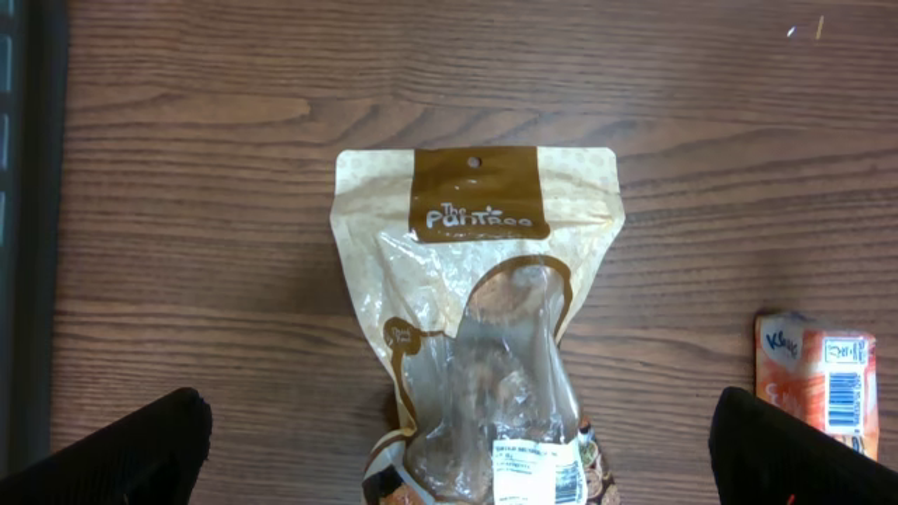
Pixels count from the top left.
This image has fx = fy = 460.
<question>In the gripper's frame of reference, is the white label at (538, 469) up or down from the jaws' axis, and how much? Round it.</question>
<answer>Shift 0.13 metres down.</answer>
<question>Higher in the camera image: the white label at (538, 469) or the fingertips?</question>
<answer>The fingertips are higher in the camera image.</answer>
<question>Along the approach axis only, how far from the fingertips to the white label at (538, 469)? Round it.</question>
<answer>Approximately 0.09 metres.</answer>
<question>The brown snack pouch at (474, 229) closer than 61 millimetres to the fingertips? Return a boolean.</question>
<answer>false</answer>
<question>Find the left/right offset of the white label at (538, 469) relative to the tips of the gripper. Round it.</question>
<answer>Should be 0.05 metres right.</answer>
